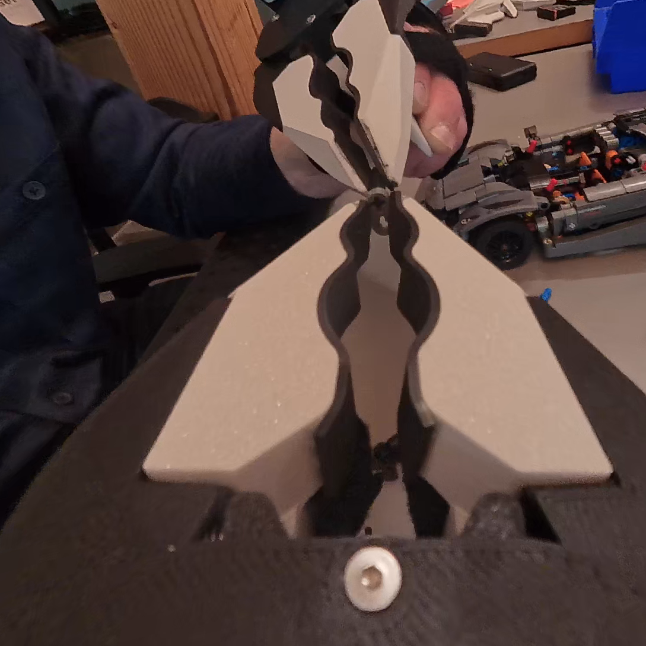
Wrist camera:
range to pixel (436,28) ... 21.6 cm.
Distance (pixel (384,220), pixel (18,40)) ... 40.6 cm.
pixel (436,28)–pixel (137,31) distance ... 65.8 cm.
pixel (611,321) or pixel (185,83) nearer camera ... Pixel (611,321).
